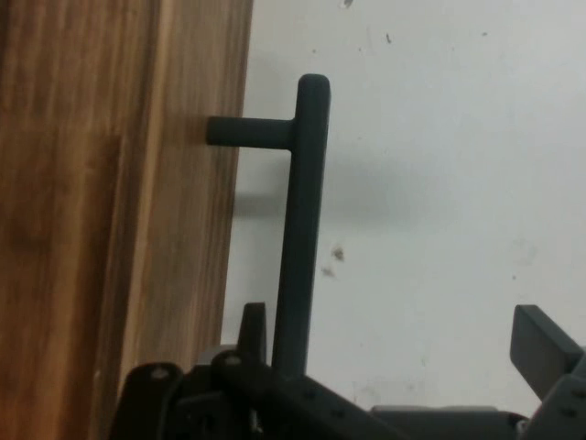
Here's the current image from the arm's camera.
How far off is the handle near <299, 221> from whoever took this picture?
about 244 millimetres

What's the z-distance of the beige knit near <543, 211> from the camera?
beige knit not found

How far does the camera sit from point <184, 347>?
about 252 millimetres

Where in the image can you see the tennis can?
no tennis can visible

